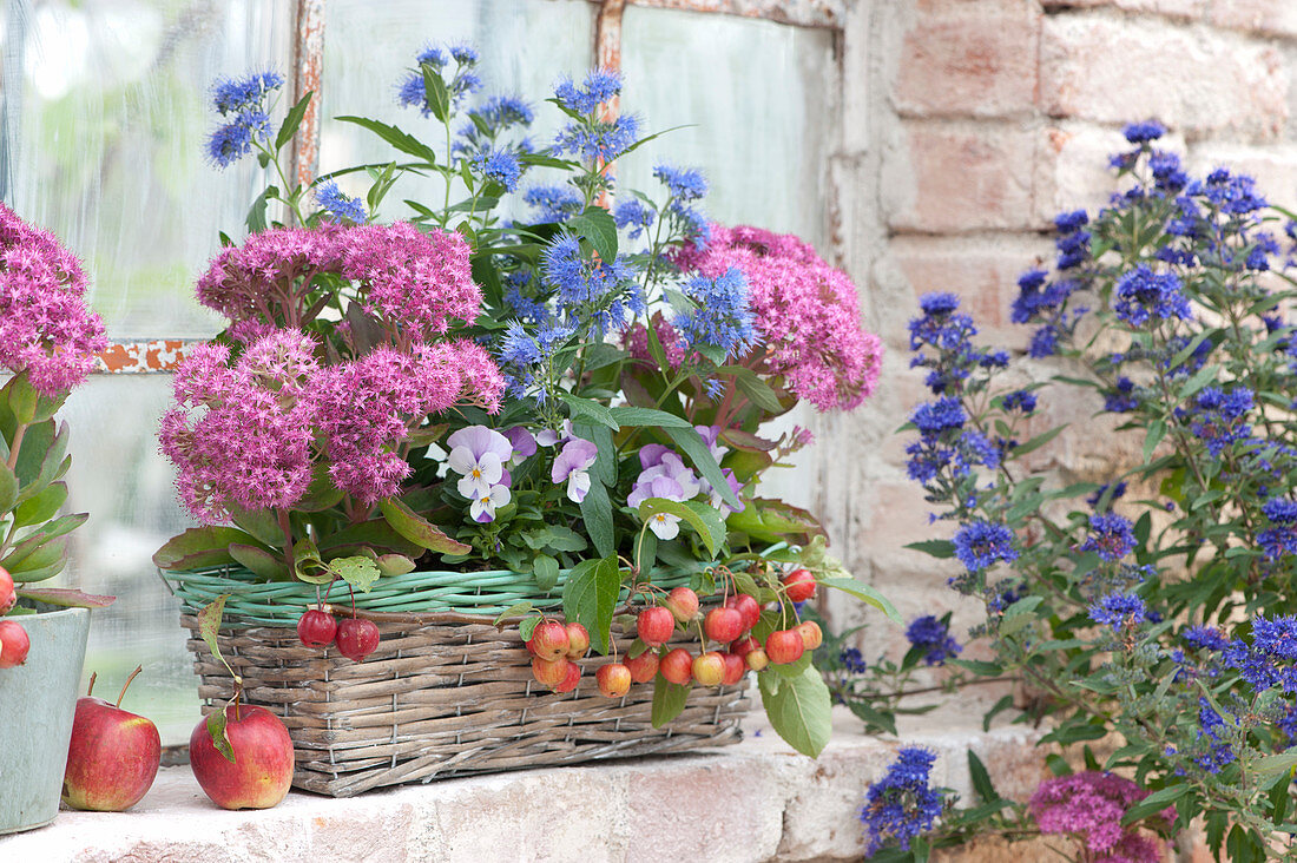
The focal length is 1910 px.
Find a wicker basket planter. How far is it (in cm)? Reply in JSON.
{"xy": [428, 690], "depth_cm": 104.7}
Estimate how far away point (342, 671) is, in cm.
102.0
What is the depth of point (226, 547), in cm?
103.6
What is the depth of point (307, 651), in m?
1.021
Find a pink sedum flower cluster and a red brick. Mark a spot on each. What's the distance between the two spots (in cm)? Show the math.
Pink sedum flower cluster: pixel (355, 258), depth ≈ 99.7 cm
Red brick: pixel (1163, 76), depth ≈ 137.6 cm
Gap in the image plane ≈ 54.9 cm
Depth gap = 137.6 - 99.7 = 37.9 cm
Total distance = √(gap in the image plane² + depth gap²) = √(54.9² + 37.9²) = 66.7 cm
